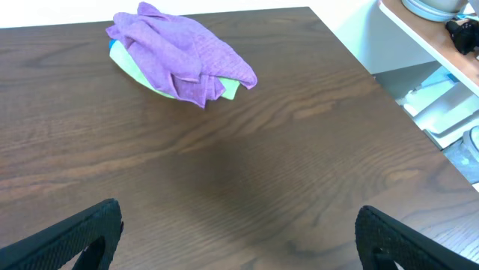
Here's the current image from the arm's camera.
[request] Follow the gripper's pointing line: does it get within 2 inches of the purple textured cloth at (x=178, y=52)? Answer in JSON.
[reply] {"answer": false}
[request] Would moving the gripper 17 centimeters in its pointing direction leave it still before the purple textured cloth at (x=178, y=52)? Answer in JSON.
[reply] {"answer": true}
